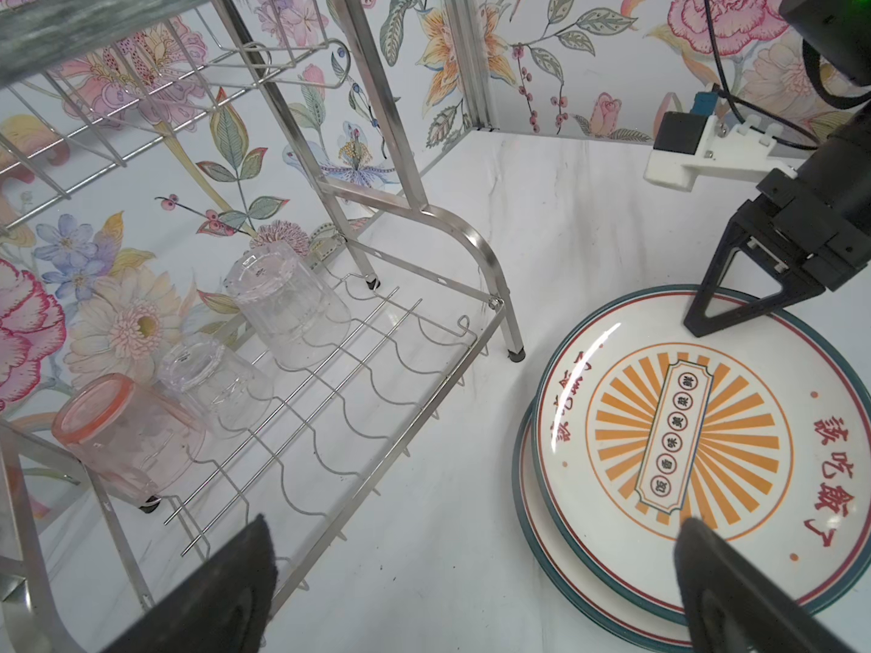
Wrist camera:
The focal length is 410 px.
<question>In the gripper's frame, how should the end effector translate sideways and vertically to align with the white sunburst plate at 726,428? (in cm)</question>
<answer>It's 17.1 centimeters right and 10.1 centimeters down in the gripper's frame.</answer>
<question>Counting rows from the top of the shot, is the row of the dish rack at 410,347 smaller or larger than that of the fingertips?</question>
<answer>The row number is smaller for the dish rack at 410,347.</answer>
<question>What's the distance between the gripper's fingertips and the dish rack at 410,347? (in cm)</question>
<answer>Estimated at 36.9 centimeters.</answer>
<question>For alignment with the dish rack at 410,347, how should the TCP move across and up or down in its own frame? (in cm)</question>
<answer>To center the dish rack at 410,347 on the tool axis, the gripper moves 6.7 centimeters left and 15.1 centimeters down.</answer>
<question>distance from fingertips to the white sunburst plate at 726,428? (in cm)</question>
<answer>Looks like 24.8 centimeters.</answer>
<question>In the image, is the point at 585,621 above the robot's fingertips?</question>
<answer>No.</answer>
